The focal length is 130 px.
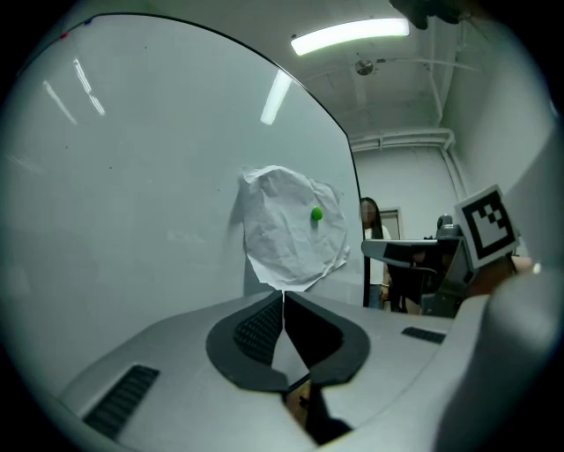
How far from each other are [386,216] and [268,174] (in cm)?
243.3

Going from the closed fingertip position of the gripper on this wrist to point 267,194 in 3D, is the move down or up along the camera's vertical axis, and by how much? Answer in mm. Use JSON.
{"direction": "up", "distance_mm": 97}

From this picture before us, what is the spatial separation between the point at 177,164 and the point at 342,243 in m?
0.367

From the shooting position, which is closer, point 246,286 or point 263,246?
point 246,286

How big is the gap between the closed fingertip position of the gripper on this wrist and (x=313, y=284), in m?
0.153

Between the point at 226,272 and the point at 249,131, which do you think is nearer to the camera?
the point at 226,272

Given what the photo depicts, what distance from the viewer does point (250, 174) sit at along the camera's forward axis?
17.6 cm

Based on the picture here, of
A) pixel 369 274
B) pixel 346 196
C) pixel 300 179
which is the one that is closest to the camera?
pixel 300 179

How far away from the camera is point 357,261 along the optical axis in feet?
1.332

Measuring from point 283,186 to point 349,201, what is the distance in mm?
309

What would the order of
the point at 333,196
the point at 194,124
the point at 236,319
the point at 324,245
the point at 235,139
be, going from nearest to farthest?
1. the point at 236,319
2. the point at 194,124
3. the point at 235,139
4. the point at 324,245
5. the point at 333,196

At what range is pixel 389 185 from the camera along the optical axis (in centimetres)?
182.0

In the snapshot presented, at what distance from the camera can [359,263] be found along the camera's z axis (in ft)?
1.395

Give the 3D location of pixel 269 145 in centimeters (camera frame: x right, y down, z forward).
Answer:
(-2.2, -14.1, 21.3)

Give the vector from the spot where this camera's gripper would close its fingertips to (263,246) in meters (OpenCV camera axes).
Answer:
(-0.032, -0.024, 0.067)

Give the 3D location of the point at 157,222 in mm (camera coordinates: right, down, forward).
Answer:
(-123, -3, 103)

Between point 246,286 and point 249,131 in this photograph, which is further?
point 249,131

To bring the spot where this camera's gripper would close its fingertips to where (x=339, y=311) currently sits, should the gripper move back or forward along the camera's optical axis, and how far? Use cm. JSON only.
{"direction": "back", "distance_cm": 4.1}

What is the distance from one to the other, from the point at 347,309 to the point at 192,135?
23.4 centimetres

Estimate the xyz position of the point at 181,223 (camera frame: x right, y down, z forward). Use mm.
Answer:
(-104, -2, 119)

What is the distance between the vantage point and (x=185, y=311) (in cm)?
10.7

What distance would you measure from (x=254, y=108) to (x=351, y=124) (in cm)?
294.3

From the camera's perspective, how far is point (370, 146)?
71.47 inches

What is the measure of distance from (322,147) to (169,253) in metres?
0.420

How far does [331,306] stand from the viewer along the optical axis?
76mm

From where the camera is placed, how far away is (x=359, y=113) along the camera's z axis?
182.7cm

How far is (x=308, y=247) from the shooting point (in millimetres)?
240
